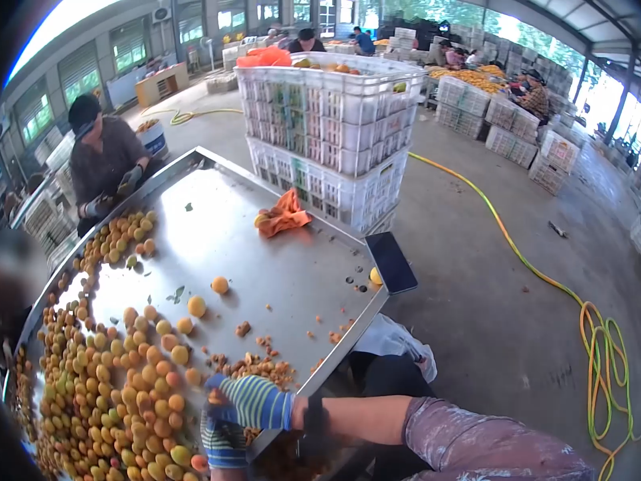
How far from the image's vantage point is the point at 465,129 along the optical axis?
67.89 inches

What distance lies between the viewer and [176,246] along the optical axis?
0.657 metres

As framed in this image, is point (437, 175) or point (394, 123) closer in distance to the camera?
point (394, 123)

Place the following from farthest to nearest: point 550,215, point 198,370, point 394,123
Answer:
point 550,215
point 394,123
point 198,370

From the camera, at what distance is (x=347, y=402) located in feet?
0.991

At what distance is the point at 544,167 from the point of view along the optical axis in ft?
3.832

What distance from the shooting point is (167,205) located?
0.772m

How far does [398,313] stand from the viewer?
36.43 inches

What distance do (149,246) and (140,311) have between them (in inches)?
8.36

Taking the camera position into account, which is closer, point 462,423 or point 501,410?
point 462,423

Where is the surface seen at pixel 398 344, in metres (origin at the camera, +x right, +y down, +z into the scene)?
(0.248, 0.338, 0.723)

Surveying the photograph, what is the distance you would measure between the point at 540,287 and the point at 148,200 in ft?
5.674

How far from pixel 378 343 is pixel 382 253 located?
342 mm

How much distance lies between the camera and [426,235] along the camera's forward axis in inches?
44.75

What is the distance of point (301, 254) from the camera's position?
63.6 cm

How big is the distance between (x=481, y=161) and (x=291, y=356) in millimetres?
1855

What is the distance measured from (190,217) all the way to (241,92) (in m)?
0.426

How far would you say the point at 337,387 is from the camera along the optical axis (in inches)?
27.50

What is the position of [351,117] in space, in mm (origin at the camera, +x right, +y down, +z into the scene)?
(63, -266, 485)

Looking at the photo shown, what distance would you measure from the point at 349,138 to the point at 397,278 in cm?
33.1

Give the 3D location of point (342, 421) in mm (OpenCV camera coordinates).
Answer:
(26, 261, 287)

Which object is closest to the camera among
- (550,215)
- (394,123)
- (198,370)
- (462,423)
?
(462,423)

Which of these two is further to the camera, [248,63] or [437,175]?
[437,175]
